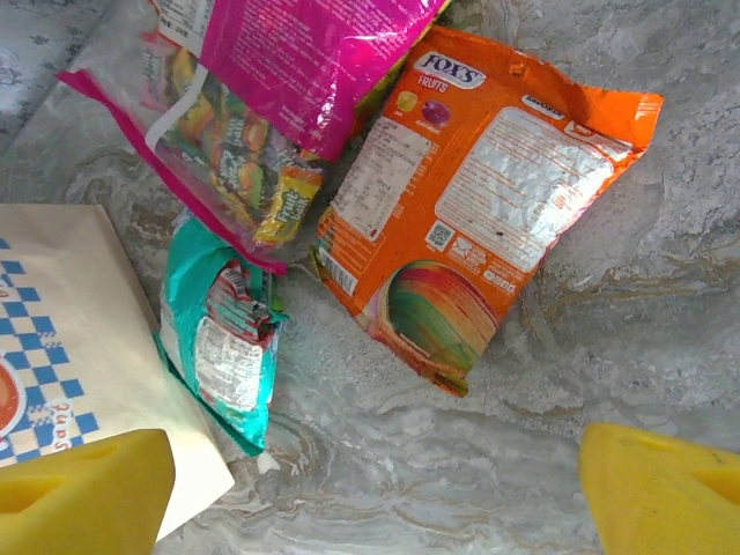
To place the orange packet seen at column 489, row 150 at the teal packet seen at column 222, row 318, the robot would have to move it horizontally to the left in the image.
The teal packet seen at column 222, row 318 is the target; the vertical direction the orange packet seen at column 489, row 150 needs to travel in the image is down.
